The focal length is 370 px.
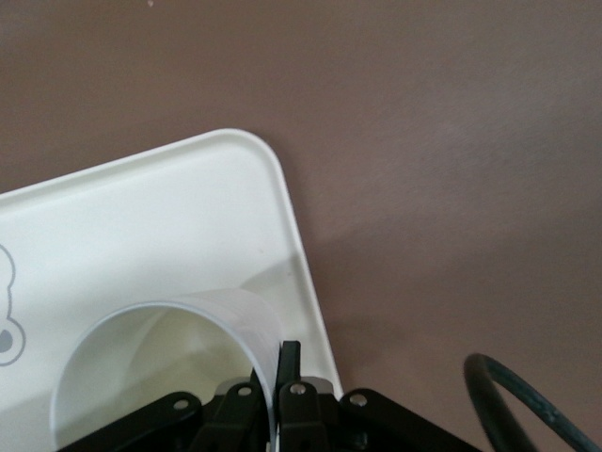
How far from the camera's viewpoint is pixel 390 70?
0.729ft

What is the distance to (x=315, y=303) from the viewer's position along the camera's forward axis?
21.6cm

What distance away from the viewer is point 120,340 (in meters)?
0.162

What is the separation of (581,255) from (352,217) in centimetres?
13.8

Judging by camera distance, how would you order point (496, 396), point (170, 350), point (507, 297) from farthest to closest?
point (507, 297) → point (170, 350) → point (496, 396)

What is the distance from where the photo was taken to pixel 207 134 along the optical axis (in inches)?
8.47

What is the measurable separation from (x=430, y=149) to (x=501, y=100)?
2.05 inches

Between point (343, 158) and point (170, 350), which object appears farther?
point (343, 158)

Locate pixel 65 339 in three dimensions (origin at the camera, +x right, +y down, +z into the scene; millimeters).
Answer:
(-152, 71, 230)

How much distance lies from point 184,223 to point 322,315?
102mm

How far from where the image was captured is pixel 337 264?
0.223 metres

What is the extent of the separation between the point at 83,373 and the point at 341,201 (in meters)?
0.155

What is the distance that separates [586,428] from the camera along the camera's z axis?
8.39 inches

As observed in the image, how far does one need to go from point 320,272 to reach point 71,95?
19.7 centimetres

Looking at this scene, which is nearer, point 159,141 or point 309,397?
point 309,397

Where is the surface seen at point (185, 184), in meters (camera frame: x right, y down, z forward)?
(-0.073, -0.027, 0.226)

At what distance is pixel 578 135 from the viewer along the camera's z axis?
8.50 inches

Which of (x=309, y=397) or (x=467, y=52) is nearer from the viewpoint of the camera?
(x=309, y=397)

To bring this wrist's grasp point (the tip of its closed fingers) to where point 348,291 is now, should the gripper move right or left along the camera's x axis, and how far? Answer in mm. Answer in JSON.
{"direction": "right", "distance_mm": 38}

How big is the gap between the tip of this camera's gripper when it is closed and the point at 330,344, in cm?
6.6

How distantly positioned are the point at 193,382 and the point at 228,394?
9.5 cm

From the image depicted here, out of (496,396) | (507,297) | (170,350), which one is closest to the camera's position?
(496,396)

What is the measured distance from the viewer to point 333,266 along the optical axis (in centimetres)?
22.3

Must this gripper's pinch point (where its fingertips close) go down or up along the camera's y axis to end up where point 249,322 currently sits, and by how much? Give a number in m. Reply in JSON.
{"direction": "up", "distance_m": 0.020}

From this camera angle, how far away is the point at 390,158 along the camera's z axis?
0.222m

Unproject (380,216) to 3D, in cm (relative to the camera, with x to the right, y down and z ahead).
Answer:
(4.7, -0.7, 22.2)

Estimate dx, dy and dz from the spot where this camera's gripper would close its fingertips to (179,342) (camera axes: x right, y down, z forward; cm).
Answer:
(-5.7, 0.3, 3.4)
